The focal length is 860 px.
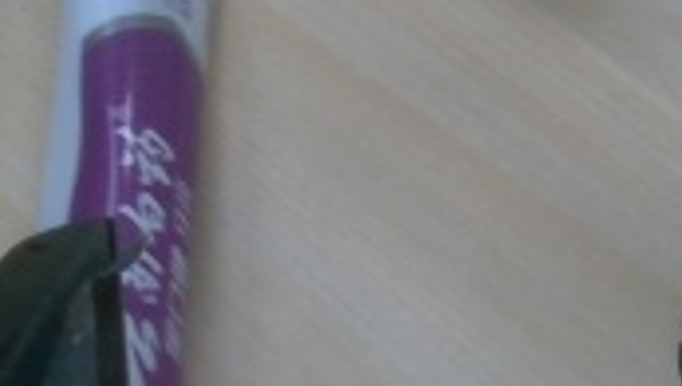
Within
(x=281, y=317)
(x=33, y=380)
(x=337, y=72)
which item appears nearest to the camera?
(x=33, y=380)

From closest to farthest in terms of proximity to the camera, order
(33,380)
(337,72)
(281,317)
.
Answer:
1. (33,380)
2. (281,317)
3. (337,72)

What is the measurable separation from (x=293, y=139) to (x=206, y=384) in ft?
0.199

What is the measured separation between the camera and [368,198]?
19.2cm

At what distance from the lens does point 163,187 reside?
0.161 m

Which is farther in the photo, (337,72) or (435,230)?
(337,72)

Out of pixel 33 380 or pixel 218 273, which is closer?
pixel 33 380

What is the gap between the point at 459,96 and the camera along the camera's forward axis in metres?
0.206

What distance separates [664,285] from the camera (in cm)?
18.1

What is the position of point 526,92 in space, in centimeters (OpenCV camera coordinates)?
(4.4, -2.4, 20.7)

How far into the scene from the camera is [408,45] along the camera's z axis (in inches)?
8.44

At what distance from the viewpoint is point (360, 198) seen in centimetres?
19.2

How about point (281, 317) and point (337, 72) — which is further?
point (337, 72)

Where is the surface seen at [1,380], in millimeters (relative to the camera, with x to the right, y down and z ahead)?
(-26, 15, 66)

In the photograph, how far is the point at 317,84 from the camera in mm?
208

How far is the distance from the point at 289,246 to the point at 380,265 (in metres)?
0.020

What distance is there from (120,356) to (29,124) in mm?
123

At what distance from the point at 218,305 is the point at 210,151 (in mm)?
39

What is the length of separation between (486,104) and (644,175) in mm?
39

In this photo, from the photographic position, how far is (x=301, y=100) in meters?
0.206

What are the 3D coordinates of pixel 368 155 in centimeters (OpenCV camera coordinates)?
(0.6, -0.9, 19.7)

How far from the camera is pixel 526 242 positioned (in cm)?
18.6

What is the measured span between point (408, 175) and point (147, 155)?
0.202ft
